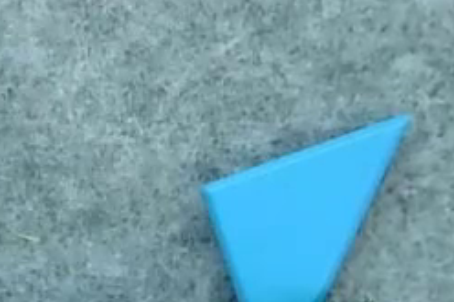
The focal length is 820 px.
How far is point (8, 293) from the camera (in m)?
0.142
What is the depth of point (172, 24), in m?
0.141
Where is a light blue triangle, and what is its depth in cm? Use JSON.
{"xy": [288, 215], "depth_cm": 12.8}
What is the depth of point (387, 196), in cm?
13.4
